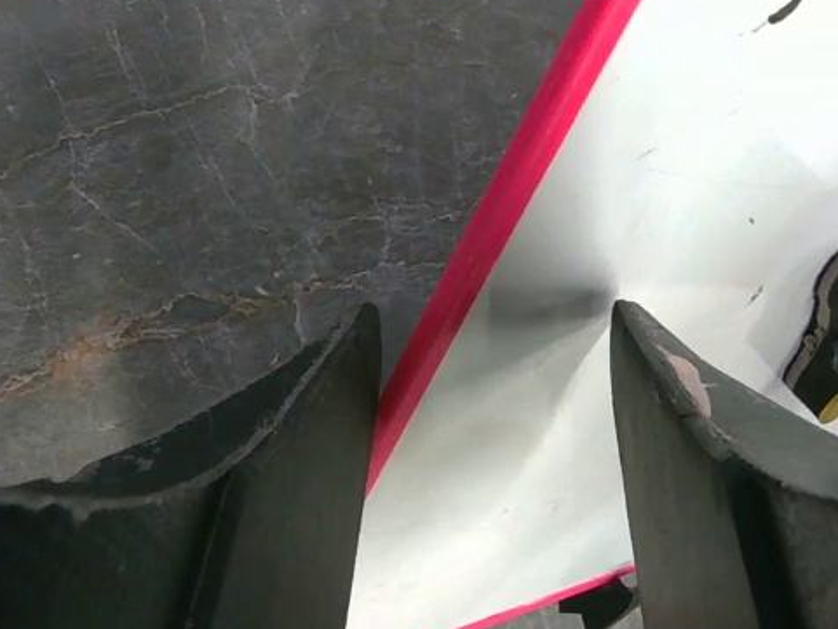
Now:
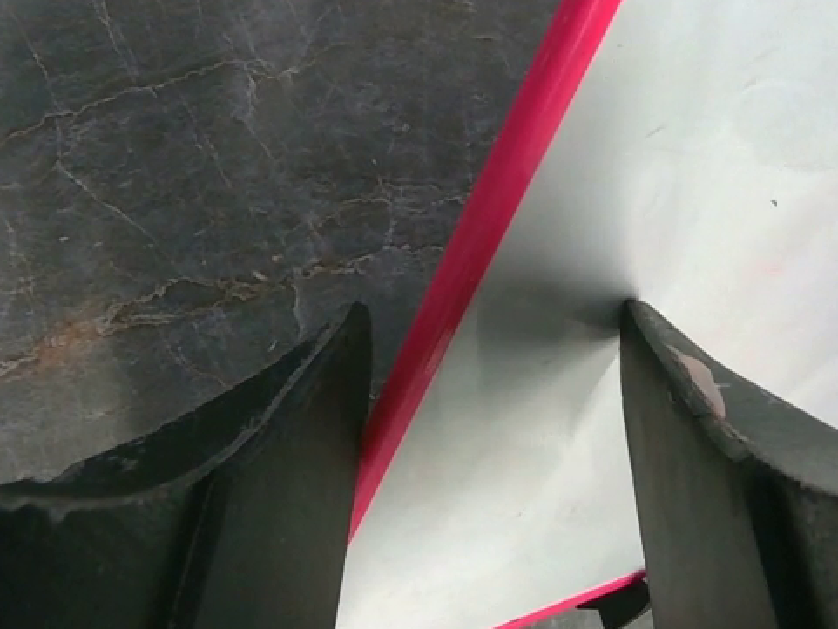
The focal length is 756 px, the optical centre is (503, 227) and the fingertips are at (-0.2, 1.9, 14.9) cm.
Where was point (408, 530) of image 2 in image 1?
[397, 526]
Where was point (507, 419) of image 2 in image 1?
[500, 418]
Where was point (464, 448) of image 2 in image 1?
[456, 446]
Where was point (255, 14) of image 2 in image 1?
[256, 42]
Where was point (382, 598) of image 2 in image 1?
[371, 591]
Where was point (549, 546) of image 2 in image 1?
[532, 542]
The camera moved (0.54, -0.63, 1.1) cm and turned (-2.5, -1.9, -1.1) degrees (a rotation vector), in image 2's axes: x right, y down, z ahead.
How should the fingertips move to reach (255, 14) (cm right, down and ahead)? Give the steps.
Same point in image 1: (256, 42)
Lens distortion: small
Without the rotation = (256, 42) rotated by (2.5, 1.9, 1.1) degrees = (285, 4)
Parallax in x = 285 − 255 = 30 px
Pixels from centre = 285 − 503 = -218 px
Depth = (focal length × move right − pixels from centre × move ahead) / parallax = (756 × 0.54 − (-218) × 1.1) / 30 = (408.24 − (-239.8)) / 30 = 648.04 / 30 = 21.6 cm
Right of the camera = (x − centre x) × depth / focal length = (255 − 503) × 21.6 / 756 = -7.1 cm
Down from the camera = (y − centre y) × depth / focal length = (14 − 227) × 21.6 / 756 = -6.1 cm
Offset = (right, down, depth) − fingertips = (-7.1, -6.1, 21.6) − (-0.2, 1.9, 14.9) = (-6.9, -8.0, 6.7) cm
Is that point where the fingertips would close? no
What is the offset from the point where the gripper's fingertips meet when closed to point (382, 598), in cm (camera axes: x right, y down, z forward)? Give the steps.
Same point in image 1: (371, 591)
Lens distortion: small
Without the rotation = (371, 591) rotated by (2.5, 1.9, 1.1) degrees = (393, 547)
Parallax in y = 547 − 598 = -51 px
Pixels from centre = 547 − 227 = 320 px
Depth = (focal length × move down − pixels from centre × move ahead) / parallax = (756 × (-0.63) − 320 × 1.1) / (-51) = (-476.28 − 352) / (-51) = -828.28 / (-51) = 16.2 cm
Right of the camera = (x − centre x) × depth / focal length = (382 − 503) × 16.2 / 756 = -2.6 cm
Down from the camera = (y − centre y) × depth / focal length = (598 − 227) × 16.2 / 756 = 8.0 cm
Offset = (right, down, depth) − fingertips = (-2.6, 8.0, 16.2) − (-0.2, 1.9, 14.9) = (-2.4, 6.1, 1.3) cm
Is that point where the fingertips would close? no
